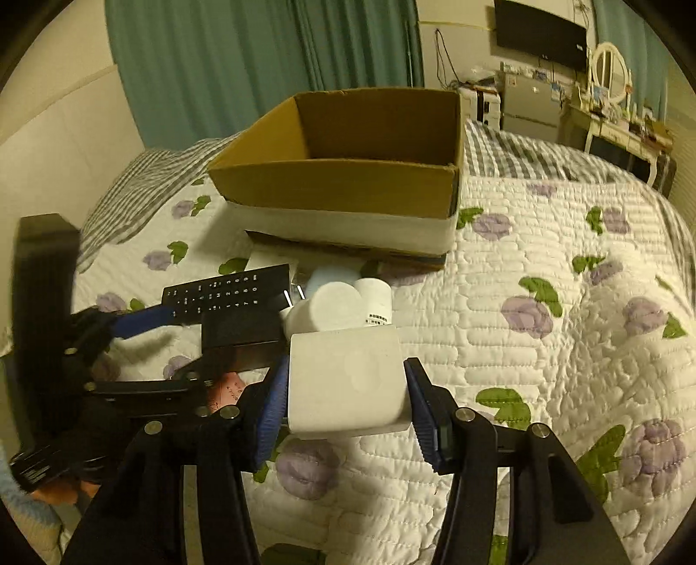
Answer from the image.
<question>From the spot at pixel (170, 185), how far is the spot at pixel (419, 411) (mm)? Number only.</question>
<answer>473</answer>
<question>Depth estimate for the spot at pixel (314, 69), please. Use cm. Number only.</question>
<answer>159.0</answer>
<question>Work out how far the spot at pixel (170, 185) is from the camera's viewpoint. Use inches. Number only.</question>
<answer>13.9</answer>
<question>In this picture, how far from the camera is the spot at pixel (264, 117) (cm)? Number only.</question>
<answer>25.1</answer>
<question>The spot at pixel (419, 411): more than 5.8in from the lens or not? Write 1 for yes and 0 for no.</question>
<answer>0</answer>
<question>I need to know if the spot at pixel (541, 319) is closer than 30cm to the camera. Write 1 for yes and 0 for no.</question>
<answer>1</answer>
